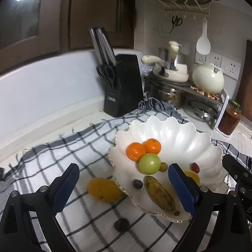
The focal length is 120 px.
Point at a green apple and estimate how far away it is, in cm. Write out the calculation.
Location: (149, 164)
Opposite edges: (138, 164), (161, 164)
Span in the image = 161 − 138 = 23 px
Actual span ≈ 4.9 cm
Distance = focal length × actual span ÷ span in the image = 120 × 4.9 ÷ 23 = 25.6 cm
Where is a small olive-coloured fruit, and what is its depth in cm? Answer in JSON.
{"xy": [163, 166], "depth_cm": 25.6}
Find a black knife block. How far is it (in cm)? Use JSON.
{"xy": [123, 87], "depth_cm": 38.5}
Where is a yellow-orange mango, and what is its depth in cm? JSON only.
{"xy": [104, 190], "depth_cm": 20.4}
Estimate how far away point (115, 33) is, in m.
0.423
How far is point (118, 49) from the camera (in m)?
0.448
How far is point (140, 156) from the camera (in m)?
0.272
